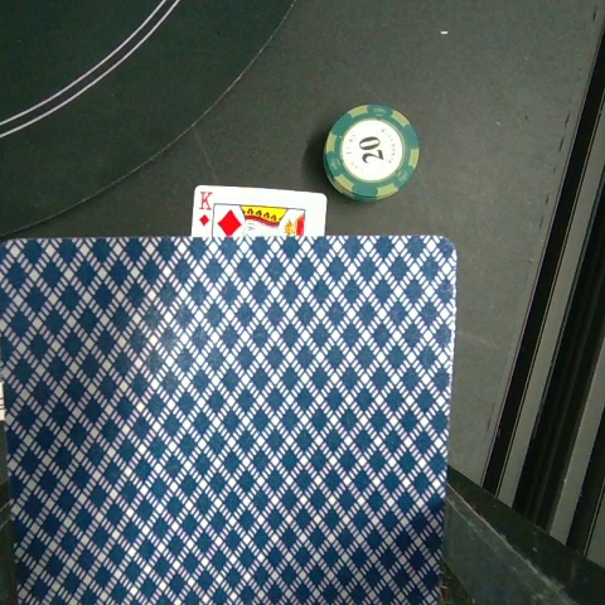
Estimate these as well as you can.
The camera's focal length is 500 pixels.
- For a two-finger grasp, how wide is the green chip at column 372, row 144? Report lengths in cm. Use a full sentence.
- A gripper closing on the green chip at column 372, row 144 needs an opening of about 4.0 cm.
- What's the camera's distance to the card at column 226, row 211? Report lengths in cm. Use a full sentence.
- From the lens, the card at column 226, row 211 is about 23.2 cm away.
- How far away from the viewer does the green chip at column 372, row 144 sit? Report lengths in cm. Use a full sentence.
- The green chip at column 372, row 144 sits 21.2 cm from the camera.
